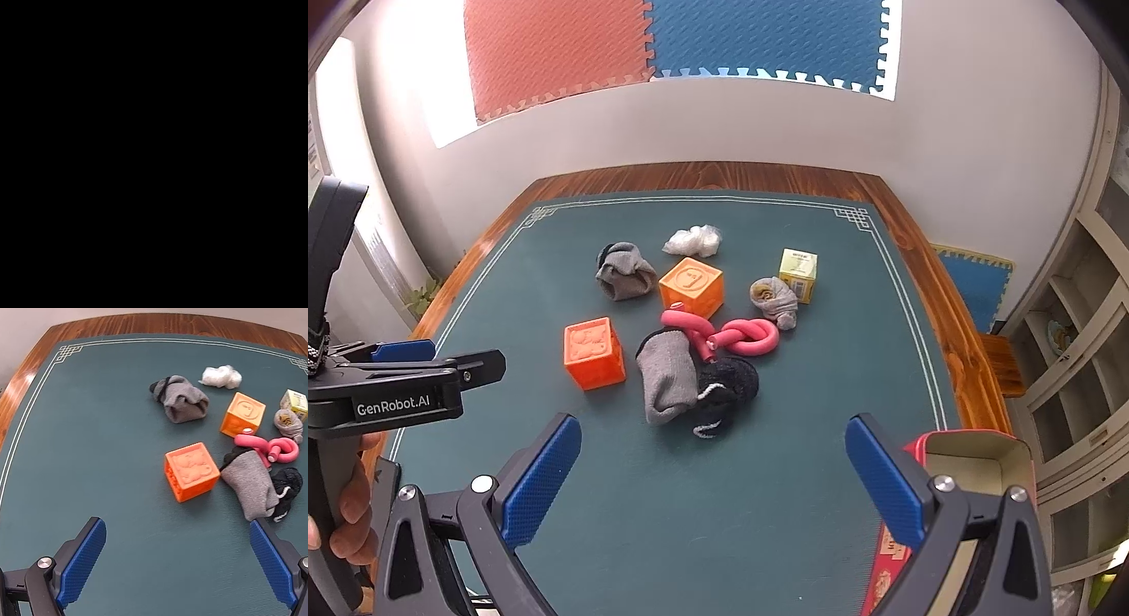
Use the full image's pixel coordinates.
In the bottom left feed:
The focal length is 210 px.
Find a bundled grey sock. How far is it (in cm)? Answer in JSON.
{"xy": [181, 398], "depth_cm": 30.6}
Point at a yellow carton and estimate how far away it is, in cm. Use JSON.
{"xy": [296, 401], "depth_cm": 34.6}
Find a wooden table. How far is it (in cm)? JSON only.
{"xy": [14, 386], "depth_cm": 39.0}
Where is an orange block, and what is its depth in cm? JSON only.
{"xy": [191, 470], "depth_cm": 25.7}
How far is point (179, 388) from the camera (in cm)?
31.5
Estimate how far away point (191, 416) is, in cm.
34.0
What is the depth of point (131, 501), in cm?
28.5
